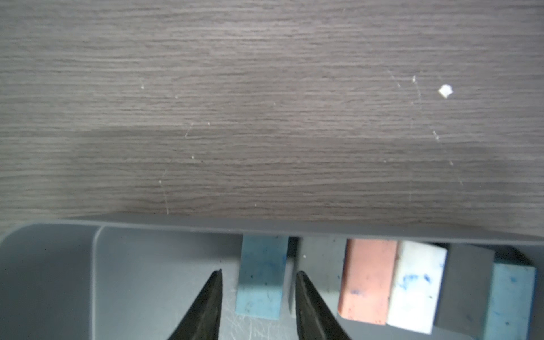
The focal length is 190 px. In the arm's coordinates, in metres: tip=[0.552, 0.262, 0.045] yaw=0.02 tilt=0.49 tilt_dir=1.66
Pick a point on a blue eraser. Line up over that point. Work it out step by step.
Blue eraser: pixel (260, 282)
Going straight down, the gripper lands at: (265, 274)
Error right in the image ~ -0.003 m
Error up in the image ~ -0.005 m
Image right, in the arm's axes = (cos(yaw), sin(yaw)) = (cos(0.02), sin(0.02)) = (1.000, 0.020)
Image up, in the arm's axes = (-sin(yaw), cos(yaw)) = (-0.020, 1.000)
Move = error right * image right + error up * image up = -0.003 * (1.000, 0.020) + (-0.005) * (-0.020, 1.000) = (-0.003, -0.005) m
New position = tip + move = (0.552, 0.262) + (-0.003, -0.005) = (0.549, 0.257) m
Length of the move = sqrt((-0.003)**2 + (-0.005)**2) = 0.006 m
Already lined up (within 0.02 m)? 0.006 < 0.02, so yes
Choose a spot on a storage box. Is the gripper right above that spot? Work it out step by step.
Storage box: pixel (147, 280)
Going straight down, the gripper lands at: (265, 274)
Error right in the image ~ -0.070 m
Error up in the image ~ -0.010 m
Image right, in the arm's axes = (cos(yaw), sin(yaw)) = (cos(0.02), sin(0.02)) = (1.000, 0.020)
Image up, in the arm's axes = (-sin(yaw), cos(yaw)) = (-0.020, 1.000)
Move = error right * image right + error up * image up = -0.070 * (1.000, 0.020) + (-0.010) * (-0.020, 1.000) = (-0.070, -0.011) m
New position = tip + move = (0.552, 0.262) + (-0.070, -0.011) = (0.482, 0.251) m
Length of the move = sqrt((-0.070)**2 + (-0.011)**2) = 0.071 m
Lined up (within 0.02 m)? 0.071 >= 0.02, so no
